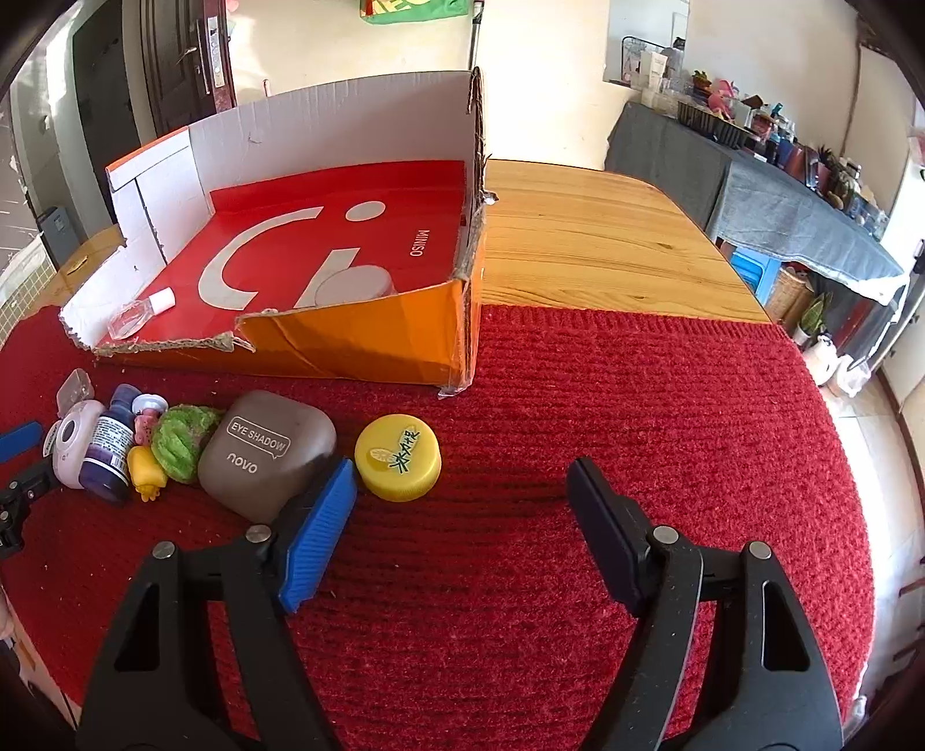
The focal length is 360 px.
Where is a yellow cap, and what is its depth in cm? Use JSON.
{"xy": [396, 454], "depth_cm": 11.5}
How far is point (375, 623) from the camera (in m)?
0.088
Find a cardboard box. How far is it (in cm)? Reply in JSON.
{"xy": [261, 209], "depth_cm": 27.2}
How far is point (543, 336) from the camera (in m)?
0.167
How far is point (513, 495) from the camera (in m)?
0.118
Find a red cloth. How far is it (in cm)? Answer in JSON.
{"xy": [461, 621], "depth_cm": 8.9}
